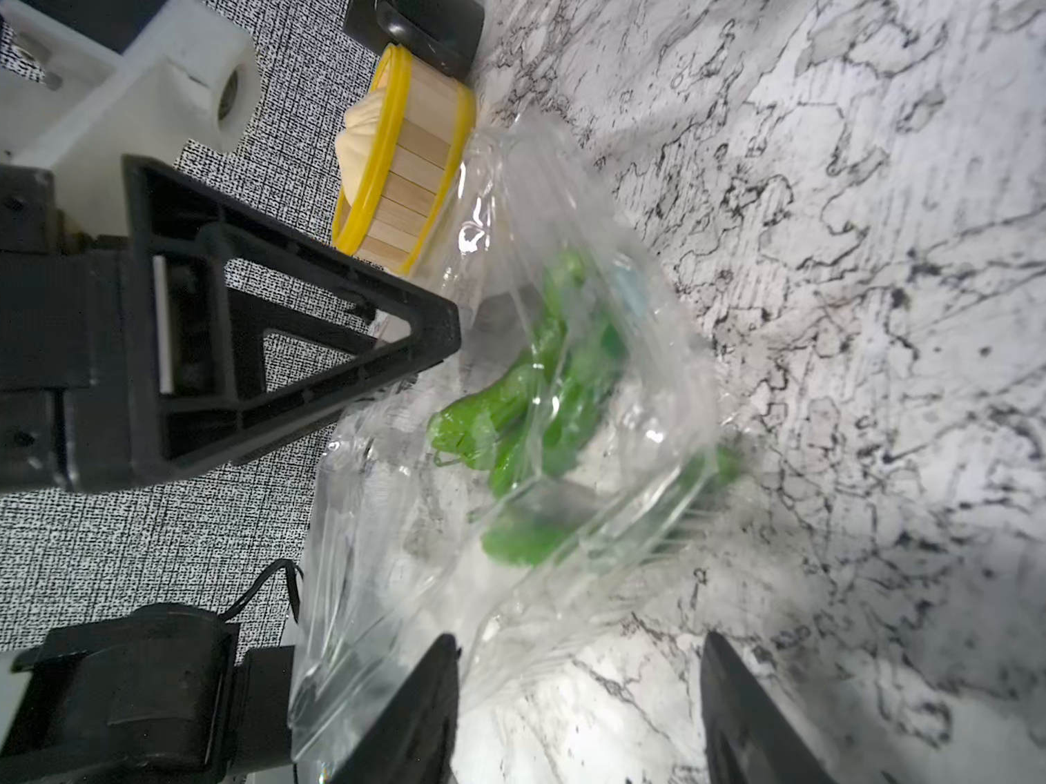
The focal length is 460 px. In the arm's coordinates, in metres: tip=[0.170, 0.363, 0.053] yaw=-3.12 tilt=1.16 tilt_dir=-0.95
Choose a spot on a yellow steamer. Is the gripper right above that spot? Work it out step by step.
Yellow steamer: pixel (407, 179)
Going straight down, the gripper lands at: (713, 655)
Gap right in the image ~ -0.207 m
Gap up in the image ~ 0.291 m
Image right, in the arm's axes = (cos(yaw), sin(yaw)) = (cos(-3.12), sin(-3.12)) = (-1.000, -0.022)
Image up, in the arm's axes = (-sin(yaw), cos(yaw)) = (0.022, -1.000)
Move = gap right * image right + gap up * image up = -0.207 * (-1.000, -0.022) + 0.291 * (0.022, -1.000) = (0.213, -0.286) m
Goal = tip + move = (0.170, 0.363) + (0.213, -0.286) = (0.383, 0.077) m
Length of the move = sqrt(0.213**2 + (-0.286)**2) = 0.357 m
Lined up (within 0.02 m)? 0.357 >= 0.02, so no
